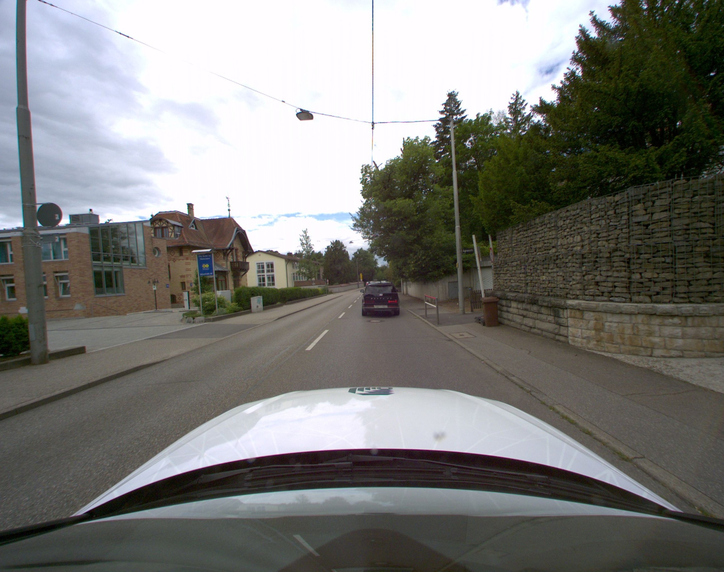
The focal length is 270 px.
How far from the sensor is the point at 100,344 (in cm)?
946

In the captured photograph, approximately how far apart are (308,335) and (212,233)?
31.3 meters

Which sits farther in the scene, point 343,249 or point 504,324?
point 343,249

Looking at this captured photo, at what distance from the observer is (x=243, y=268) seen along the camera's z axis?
3473cm

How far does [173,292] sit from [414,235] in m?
25.0

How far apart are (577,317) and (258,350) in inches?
289

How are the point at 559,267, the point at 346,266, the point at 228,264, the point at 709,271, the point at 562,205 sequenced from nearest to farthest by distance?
the point at 709,271, the point at 559,267, the point at 562,205, the point at 228,264, the point at 346,266

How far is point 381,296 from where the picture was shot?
1223 cm

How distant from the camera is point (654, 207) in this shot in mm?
4634

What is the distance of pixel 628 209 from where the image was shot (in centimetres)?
486

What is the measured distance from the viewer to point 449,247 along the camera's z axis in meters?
20.9

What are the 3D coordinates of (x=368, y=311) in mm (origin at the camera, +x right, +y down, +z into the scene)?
(56, 1274, 12719)

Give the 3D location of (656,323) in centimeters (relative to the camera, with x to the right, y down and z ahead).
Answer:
(479, 64, 448)

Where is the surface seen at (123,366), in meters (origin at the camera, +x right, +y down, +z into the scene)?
(-5.64, 1.87, 6.25)

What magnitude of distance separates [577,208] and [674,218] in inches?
57.8

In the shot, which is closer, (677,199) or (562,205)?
(677,199)

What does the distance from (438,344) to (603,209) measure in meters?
4.31

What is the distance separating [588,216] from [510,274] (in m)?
3.06

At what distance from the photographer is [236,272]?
33.7 meters

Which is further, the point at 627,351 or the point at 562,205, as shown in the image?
the point at 562,205

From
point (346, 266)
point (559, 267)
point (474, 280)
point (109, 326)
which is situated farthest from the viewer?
point (346, 266)

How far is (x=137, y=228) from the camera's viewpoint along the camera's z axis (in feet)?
74.0

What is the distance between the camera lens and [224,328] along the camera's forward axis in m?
12.1
